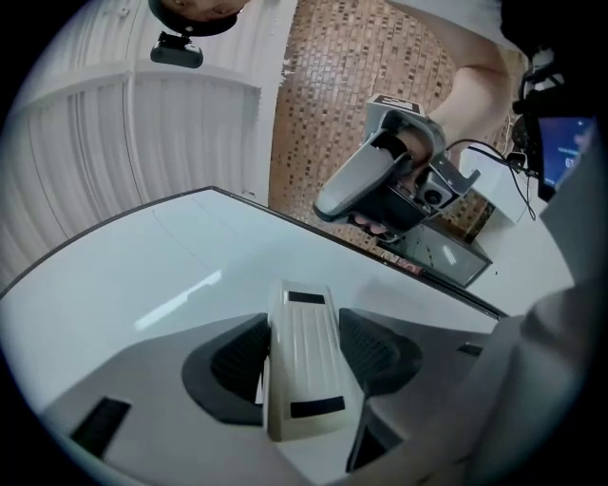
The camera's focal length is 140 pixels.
Question: Along the viewing direction, how far away is the eraser at (302, 332)? Roughly is fine.
Answer: Around 9 cm.

Question: Is the spot at pixel (398, 130) in excess of 5.4 cm from the lens?
Answer: Yes.

Question: How much extra distance from the camera does the spot at pixel (174, 241) have compared with the spot at pixel (297, 336)? Roughly is fine.
Answer: Around 11 cm.

